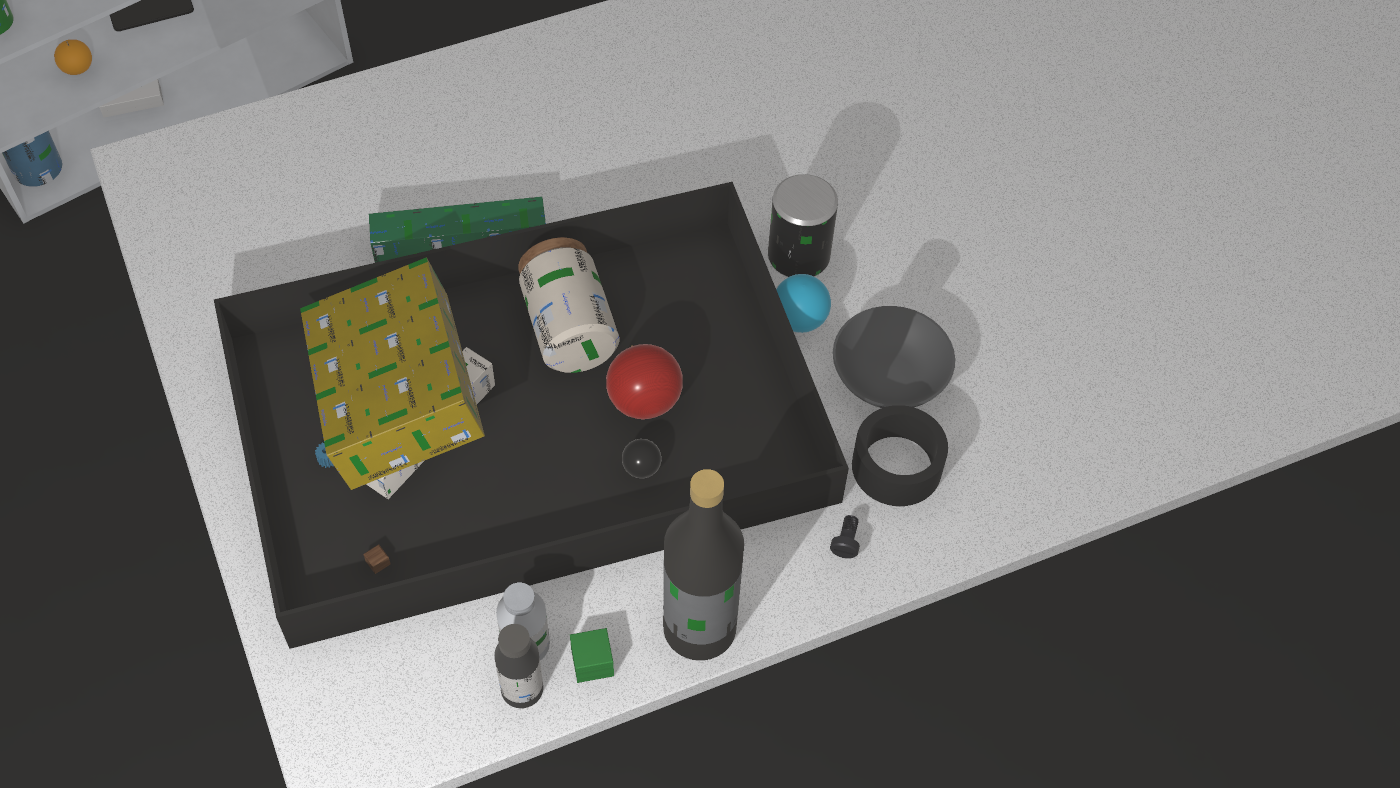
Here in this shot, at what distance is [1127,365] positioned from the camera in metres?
1.996

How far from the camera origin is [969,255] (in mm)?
2075

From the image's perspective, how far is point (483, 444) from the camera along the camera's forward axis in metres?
1.918

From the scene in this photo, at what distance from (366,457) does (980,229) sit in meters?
0.789

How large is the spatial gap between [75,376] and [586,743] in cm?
109.4

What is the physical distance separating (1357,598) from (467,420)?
5.425ft

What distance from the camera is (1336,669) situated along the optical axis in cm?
272.0

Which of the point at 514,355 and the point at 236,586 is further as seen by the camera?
the point at 514,355

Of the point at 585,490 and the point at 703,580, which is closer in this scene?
the point at 703,580

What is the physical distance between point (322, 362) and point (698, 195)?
0.476m

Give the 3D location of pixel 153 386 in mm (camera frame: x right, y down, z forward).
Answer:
(-921, -13, 2949)

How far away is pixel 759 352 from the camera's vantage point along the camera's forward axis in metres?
1.991

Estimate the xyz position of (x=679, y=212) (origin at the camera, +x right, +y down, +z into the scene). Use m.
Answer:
(-0.024, -0.212, 2.042)

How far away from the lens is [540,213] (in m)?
2.042

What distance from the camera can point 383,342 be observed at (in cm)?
185.1

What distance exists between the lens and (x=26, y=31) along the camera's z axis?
2.872 m

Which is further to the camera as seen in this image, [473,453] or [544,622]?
[473,453]

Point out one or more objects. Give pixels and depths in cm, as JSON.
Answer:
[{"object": "box", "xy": [449, 225], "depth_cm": 203.0}, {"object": "ball", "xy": [804, 302], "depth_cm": 195.8}]
